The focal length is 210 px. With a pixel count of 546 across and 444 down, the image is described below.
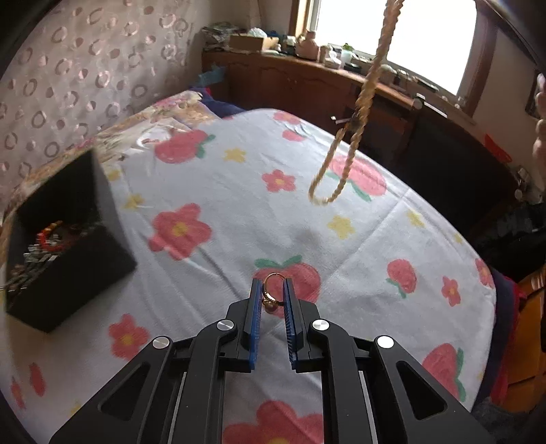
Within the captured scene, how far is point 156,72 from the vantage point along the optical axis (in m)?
1.217

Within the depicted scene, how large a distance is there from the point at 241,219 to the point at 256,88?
1.581m

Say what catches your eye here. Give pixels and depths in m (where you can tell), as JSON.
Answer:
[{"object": "wooden sideboard", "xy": [307, 85], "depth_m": 1.063}, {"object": "flowered bedsheet", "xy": [239, 191], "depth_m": 0.196}, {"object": "necklace", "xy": [345, 150]}, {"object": "black jewelry box", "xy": [65, 236]}, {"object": "gold ring", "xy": [270, 290]}]

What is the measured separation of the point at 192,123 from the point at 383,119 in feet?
3.216

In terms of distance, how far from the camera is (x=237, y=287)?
0.142m

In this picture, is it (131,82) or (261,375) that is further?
(131,82)

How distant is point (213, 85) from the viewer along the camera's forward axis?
52.88 inches

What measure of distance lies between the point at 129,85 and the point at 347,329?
207.4cm

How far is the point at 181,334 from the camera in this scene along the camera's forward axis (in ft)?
0.383

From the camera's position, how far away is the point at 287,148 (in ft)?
0.819

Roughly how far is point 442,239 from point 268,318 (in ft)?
0.711

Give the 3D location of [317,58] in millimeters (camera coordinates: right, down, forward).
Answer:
(319, -1232, 1086)

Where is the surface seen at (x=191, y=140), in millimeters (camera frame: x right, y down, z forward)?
(-106, -121, 245)

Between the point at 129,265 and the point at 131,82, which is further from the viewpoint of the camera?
the point at 131,82

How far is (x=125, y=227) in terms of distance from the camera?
159 mm

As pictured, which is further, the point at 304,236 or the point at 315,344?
the point at 304,236

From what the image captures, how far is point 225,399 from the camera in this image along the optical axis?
9.6 cm

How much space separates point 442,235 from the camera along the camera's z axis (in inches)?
7.60
